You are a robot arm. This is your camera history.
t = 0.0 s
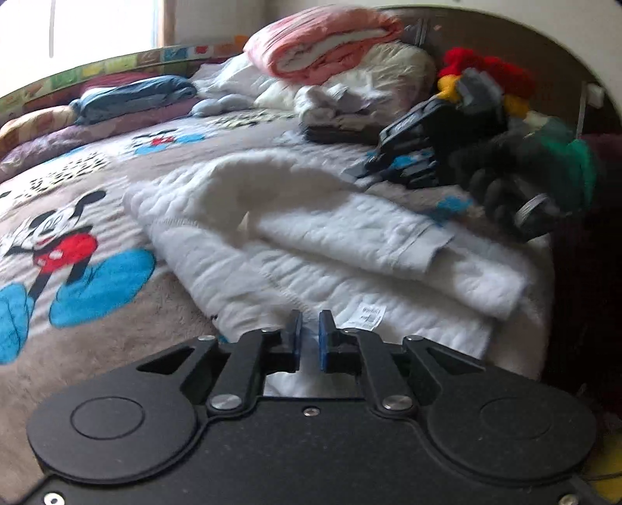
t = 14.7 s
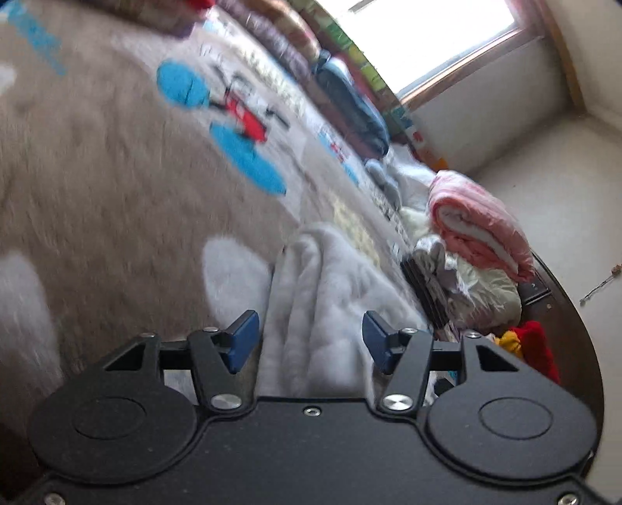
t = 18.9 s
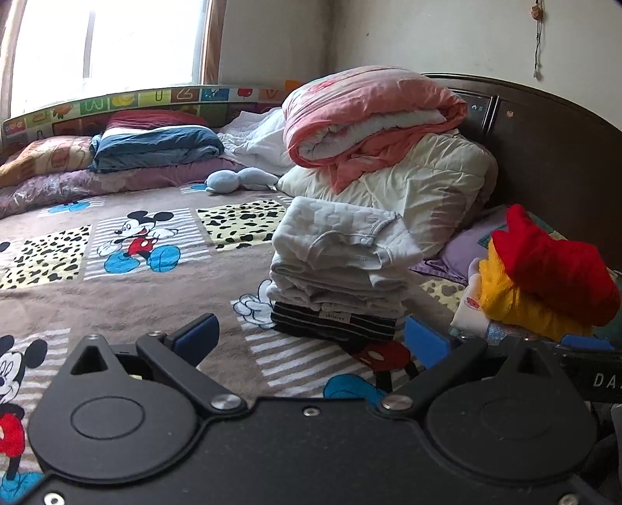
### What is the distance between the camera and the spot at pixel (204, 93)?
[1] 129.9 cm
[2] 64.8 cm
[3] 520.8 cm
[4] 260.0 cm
1

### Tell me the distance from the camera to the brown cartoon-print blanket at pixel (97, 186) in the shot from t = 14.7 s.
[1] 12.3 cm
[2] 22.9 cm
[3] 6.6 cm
1

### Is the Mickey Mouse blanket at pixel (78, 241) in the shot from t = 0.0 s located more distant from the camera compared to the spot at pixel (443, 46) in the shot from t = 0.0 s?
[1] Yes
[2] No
2

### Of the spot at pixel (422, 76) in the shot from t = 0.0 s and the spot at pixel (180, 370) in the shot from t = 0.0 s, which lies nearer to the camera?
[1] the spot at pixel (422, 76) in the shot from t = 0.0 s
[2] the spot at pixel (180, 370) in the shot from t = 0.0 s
2

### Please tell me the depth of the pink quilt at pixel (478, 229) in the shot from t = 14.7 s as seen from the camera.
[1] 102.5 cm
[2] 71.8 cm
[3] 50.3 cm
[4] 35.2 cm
1

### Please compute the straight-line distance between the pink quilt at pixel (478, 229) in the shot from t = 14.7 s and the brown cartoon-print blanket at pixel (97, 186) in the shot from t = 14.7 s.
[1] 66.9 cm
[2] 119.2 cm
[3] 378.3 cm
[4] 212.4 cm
2

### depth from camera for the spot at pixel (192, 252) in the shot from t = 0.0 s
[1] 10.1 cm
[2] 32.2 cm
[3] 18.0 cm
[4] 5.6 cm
3

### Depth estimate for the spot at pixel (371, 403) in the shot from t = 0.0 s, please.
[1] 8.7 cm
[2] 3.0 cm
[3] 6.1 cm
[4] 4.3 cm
3

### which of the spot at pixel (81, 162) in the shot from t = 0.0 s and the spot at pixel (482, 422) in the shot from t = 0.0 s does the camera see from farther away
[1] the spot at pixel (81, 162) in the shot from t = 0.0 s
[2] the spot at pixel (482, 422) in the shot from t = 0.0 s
1

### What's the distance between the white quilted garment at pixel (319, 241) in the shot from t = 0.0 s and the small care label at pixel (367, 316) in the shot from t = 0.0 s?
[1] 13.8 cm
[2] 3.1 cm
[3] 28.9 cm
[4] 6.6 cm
4

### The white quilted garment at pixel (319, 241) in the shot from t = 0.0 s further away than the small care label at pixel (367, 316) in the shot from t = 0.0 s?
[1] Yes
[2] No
1

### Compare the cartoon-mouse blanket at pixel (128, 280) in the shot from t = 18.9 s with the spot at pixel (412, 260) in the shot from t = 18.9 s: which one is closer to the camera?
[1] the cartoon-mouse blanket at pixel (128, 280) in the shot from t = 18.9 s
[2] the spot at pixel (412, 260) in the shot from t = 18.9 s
2

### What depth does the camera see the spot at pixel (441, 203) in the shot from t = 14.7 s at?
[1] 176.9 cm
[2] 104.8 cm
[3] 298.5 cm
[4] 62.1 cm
2

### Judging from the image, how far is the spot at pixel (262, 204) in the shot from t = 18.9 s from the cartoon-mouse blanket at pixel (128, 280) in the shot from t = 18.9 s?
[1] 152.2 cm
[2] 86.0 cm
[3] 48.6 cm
3

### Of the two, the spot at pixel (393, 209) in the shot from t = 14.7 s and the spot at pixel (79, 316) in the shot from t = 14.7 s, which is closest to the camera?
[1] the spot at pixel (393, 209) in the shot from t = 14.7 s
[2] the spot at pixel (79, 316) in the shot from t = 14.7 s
2

